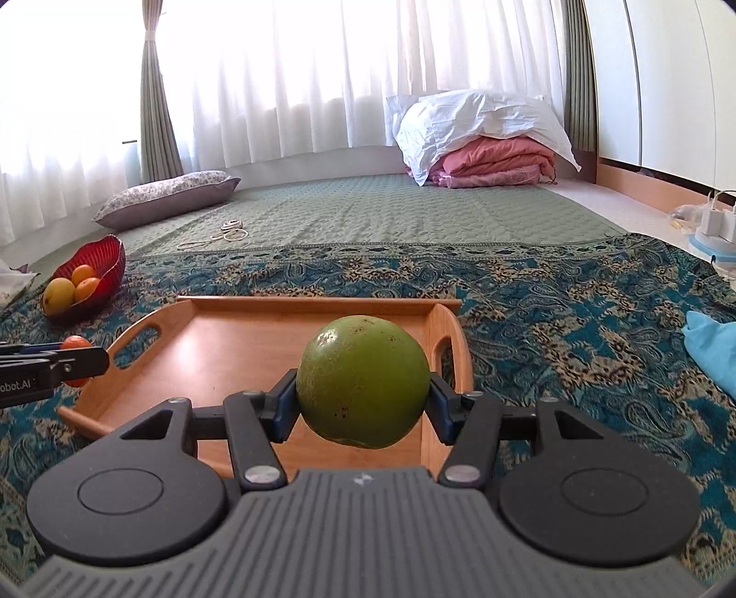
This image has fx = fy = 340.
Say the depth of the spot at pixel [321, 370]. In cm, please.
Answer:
The camera is 11.2 centimetres from the spot at pixel [321, 370].
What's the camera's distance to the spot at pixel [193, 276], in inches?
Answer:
About 22.4 inches from the camera.
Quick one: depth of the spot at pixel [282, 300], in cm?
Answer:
The depth is 41.6 centimetres.
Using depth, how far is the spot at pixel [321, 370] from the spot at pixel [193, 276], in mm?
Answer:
That's roughly 545 millimetres.
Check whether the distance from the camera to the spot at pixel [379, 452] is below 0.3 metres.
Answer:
Yes
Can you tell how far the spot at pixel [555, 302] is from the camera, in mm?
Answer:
Depth: 378 millimetres.
